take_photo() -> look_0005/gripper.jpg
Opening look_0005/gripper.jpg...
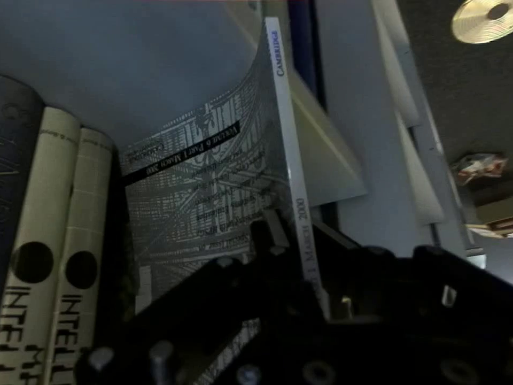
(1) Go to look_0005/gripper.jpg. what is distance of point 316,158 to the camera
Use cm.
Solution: 29.0 cm
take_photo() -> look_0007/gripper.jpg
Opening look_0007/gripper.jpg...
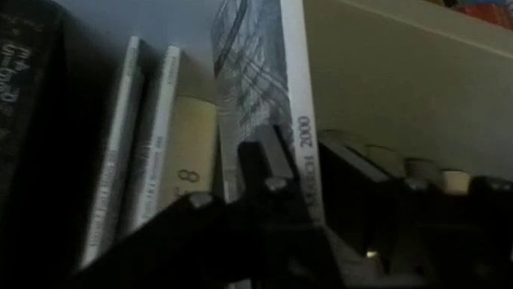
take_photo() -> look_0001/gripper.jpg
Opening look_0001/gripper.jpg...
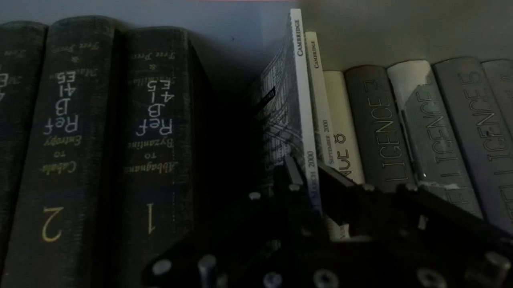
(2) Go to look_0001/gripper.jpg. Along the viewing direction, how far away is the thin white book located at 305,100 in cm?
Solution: 14.8 cm
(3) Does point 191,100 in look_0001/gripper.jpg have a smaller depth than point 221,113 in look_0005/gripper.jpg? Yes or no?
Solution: yes
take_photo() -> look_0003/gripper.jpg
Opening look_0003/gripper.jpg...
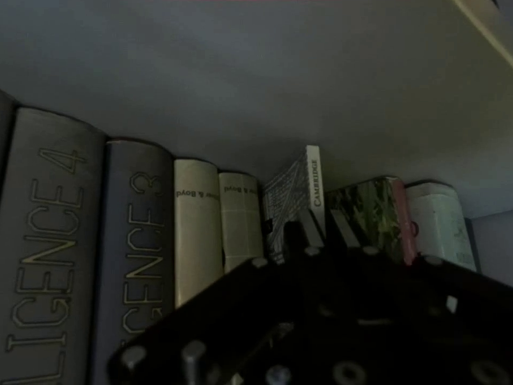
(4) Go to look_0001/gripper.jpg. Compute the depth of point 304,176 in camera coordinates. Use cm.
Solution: 14.0 cm
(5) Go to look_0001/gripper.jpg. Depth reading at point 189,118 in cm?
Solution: 16.9 cm
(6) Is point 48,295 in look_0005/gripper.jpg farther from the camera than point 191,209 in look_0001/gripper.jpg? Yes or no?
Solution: yes
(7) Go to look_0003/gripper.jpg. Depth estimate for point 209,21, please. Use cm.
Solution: 11.0 cm
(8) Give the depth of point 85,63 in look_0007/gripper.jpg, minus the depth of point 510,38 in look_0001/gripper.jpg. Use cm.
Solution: 14.7 cm
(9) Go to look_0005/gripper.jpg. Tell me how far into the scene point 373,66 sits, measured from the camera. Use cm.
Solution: 40.8 cm
